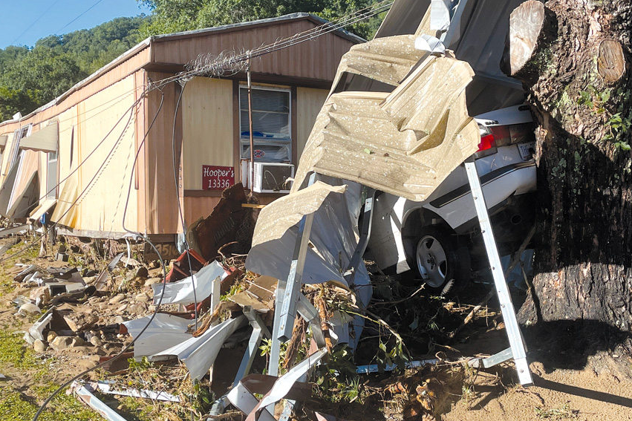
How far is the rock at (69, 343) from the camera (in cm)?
554.7
